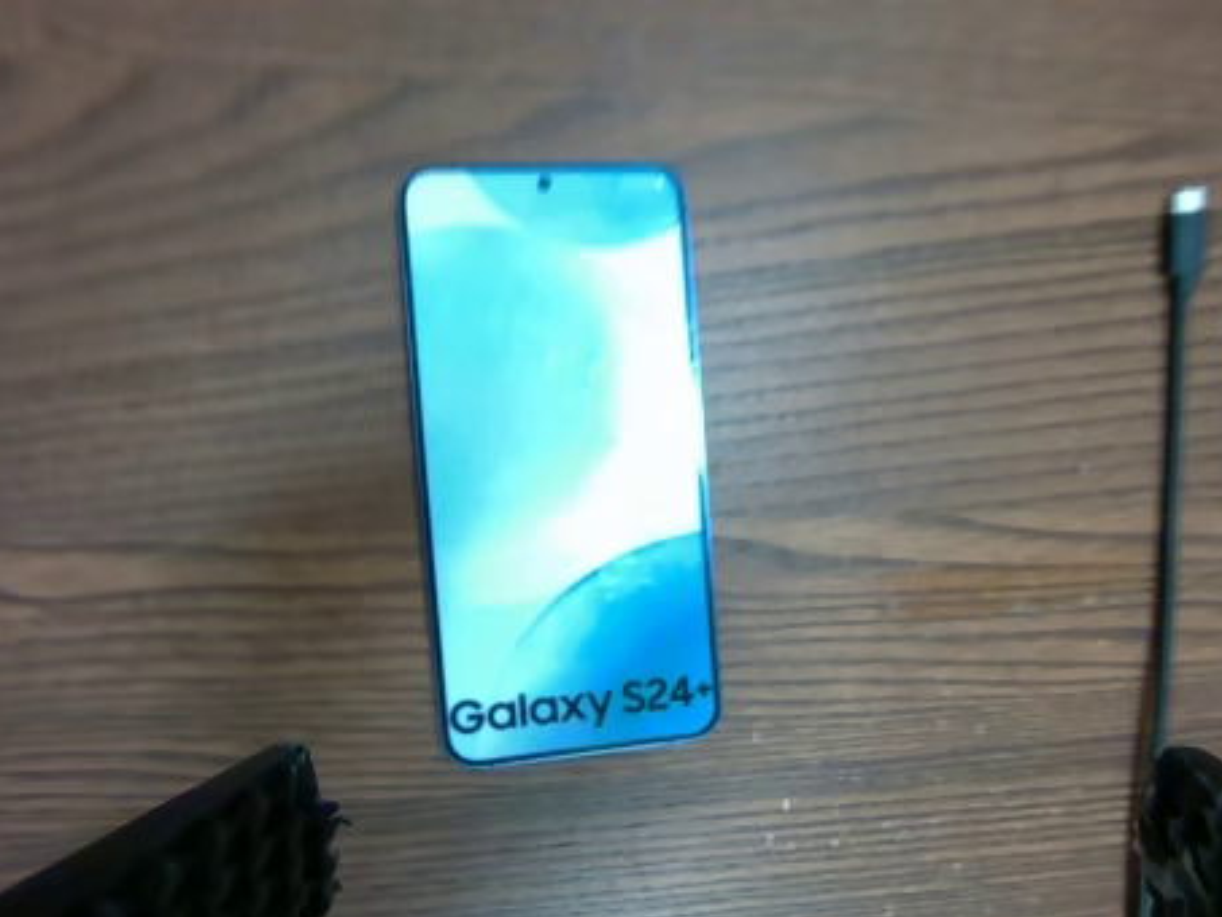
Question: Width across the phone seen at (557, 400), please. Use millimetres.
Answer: 75 mm

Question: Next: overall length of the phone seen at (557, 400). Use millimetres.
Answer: 157 mm

